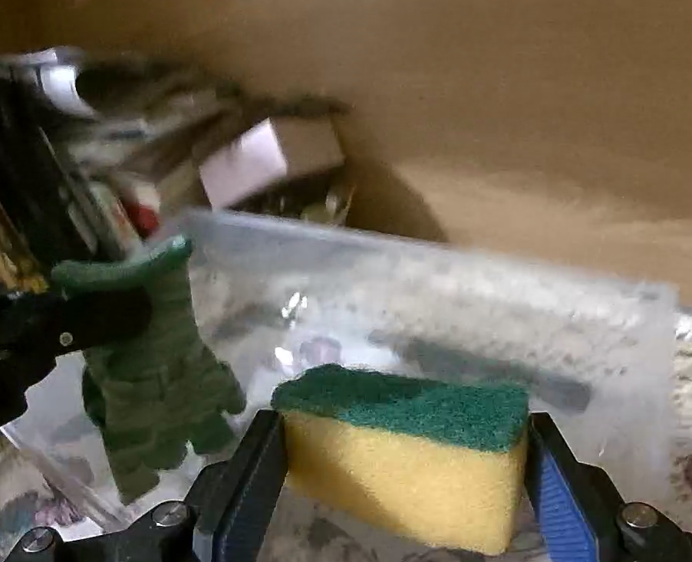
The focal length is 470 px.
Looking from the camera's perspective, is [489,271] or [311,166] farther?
[311,166]

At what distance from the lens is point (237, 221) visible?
9.65 inches

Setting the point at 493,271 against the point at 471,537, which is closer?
the point at 471,537

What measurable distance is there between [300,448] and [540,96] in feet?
0.778

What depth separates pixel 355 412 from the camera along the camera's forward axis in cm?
10.7

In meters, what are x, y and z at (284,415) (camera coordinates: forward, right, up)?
(0.112, -0.016, -0.033)

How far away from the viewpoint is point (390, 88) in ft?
0.955

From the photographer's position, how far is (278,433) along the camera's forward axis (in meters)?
0.108

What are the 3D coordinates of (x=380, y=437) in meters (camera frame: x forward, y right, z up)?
(0.100, 0.007, -0.034)

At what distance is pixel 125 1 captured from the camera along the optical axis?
0.333m

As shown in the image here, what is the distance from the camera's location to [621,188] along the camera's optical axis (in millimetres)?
254

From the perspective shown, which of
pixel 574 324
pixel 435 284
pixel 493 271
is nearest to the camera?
pixel 493 271

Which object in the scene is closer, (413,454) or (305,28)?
(413,454)

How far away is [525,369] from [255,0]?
296 mm

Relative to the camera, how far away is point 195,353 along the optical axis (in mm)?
183

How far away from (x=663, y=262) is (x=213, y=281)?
0.978 ft

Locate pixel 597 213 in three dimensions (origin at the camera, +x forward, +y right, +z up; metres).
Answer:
(0.273, 0.160, 0.046)

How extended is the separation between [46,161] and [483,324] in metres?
0.311

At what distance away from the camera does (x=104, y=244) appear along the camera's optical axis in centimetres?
33.7

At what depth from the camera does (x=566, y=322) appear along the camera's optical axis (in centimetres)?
23.6

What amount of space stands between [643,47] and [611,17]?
0.080 ft

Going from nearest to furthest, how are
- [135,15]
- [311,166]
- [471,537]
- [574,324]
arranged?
[471,537] → [574,324] → [311,166] → [135,15]

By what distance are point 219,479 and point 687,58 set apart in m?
0.280
